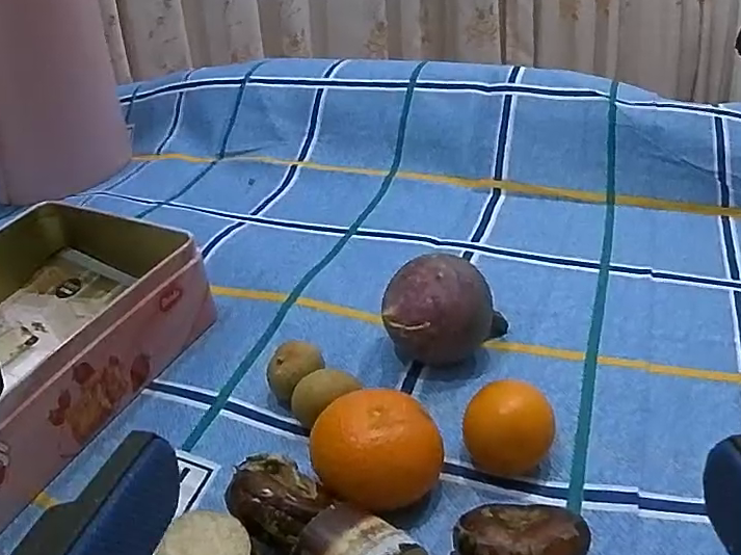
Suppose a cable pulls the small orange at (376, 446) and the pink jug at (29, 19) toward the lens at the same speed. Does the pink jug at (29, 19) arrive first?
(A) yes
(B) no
B
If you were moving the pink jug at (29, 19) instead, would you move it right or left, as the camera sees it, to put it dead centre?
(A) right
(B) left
A
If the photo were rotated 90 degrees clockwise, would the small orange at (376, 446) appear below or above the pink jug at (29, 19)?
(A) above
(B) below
B
